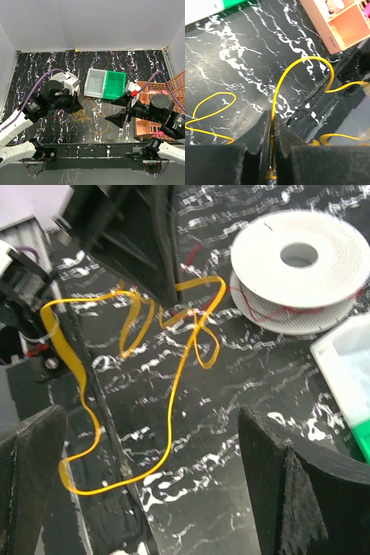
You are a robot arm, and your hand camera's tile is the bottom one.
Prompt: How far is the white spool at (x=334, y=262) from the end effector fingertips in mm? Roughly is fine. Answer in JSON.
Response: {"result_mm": 448}

